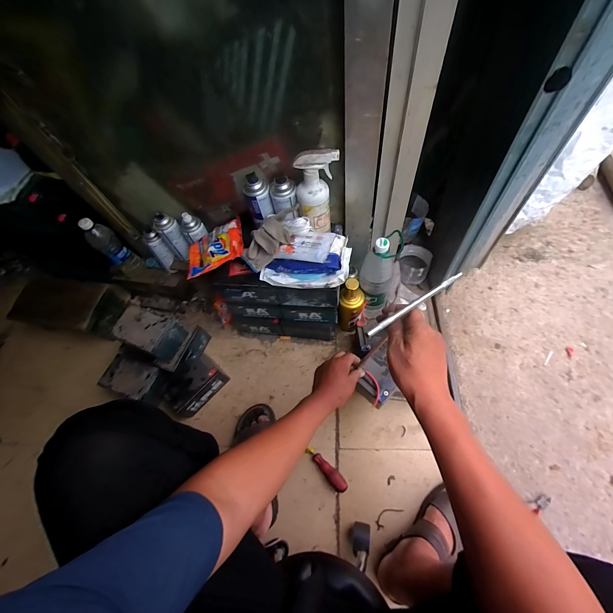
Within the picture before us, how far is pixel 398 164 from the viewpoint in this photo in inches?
23.34

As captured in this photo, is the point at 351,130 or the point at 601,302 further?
the point at 601,302

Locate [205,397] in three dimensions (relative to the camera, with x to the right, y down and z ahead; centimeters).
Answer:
(-28.3, 25.9, 81.0)

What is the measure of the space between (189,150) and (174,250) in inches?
11.56

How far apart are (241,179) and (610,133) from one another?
100.1 centimetres

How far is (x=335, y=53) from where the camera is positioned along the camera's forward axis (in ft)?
1.45

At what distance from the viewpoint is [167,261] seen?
0.88 meters

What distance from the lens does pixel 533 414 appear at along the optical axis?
0.75 m

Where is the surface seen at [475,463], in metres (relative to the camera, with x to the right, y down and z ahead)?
(0.174, 0.162, 0.289)

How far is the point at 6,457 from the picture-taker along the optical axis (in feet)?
2.70

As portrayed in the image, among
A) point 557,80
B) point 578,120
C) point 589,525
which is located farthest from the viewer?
point 589,525

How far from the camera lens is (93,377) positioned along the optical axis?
92.6 centimetres

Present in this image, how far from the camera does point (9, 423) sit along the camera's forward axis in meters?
0.86

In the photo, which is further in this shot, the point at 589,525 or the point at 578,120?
the point at 589,525

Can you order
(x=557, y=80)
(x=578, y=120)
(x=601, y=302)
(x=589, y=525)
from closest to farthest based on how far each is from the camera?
1. (x=557, y=80)
2. (x=578, y=120)
3. (x=589, y=525)
4. (x=601, y=302)

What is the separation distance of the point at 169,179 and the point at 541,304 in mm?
1177

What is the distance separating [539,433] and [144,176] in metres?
1.20

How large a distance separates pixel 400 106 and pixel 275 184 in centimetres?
27.6

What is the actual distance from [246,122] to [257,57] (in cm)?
11.5

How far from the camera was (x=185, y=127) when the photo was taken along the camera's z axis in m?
0.61

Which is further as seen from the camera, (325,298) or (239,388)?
(239,388)

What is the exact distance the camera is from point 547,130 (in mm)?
543

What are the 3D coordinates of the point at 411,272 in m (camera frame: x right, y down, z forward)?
(0.331, -0.105, 0.891)
